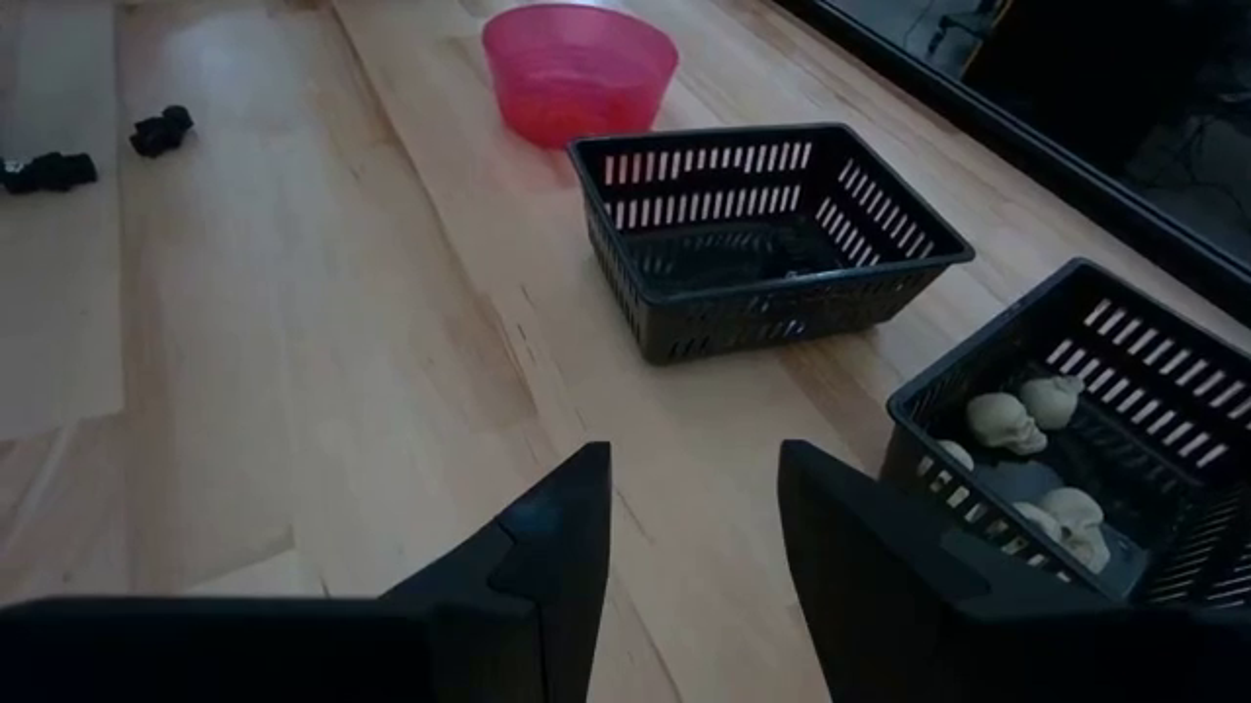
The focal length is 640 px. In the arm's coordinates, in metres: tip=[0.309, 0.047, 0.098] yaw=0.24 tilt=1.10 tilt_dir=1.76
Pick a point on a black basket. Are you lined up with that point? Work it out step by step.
Black basket: pixel (763, 235)
Spot straight below the gripper: (623, 666)
Gap right in the image ≈ 0.071 m
Gap up in the image ≈ 0.220 m
Image right, in the arm's axes = (cos(yaw), sin(yaw)) = (cos(0.24), sin(0.24)) = (0.971, 0.238)
Image up, in the arm's axes = (-sin(yaw), cos(yaw)) = (-0.238, 0.971)
Move = gap right × image right + gap up × image up = 0.071 × (0.971, 0.238) + 0.220 × (-0.238, 0.971) = (0.017, 0.231) m
Target = tip + move = (0.309, 0.047) + (0.017, 0.231) = (0.326, 0.278) m
Distance to move = √(0.017² + 0.231²) = 0.232 m
Lined up (within 0.02 m)? 0.232 ≥ 0.02, so no
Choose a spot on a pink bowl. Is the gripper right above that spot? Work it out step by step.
Pink bowl: pixel (581, 65)
Spot straight below the gripper: (623, 666)
Gap right in the image ≈ -0.037 m
Gap up in the image ≈ 0.374 m
Image right, in the arm's axes = (cos(yaw), sin(yaw)) = (cos(0.24), sin(0.24)) = (0.971, 0.238)
Image up, in the arm's axes = (-sin(yaw), cos(yaw)) = (-0.238, 0.971)
Move = gap right × image right + gap up × image up = -0.037 × (0.971, 0.238) + 0.374 × (-0.238, 0.971) = (-0.125, 0.354) m
Target = tip + move = (0.309, 0.047) + (-0.125, 0.354) = (0.184, 0.401) m
Distance to move = √((-0.125)² + 0.354²) = 0.375 m
Lined up (within 0.02 m)? 0.375 ≥ 0.02, so no
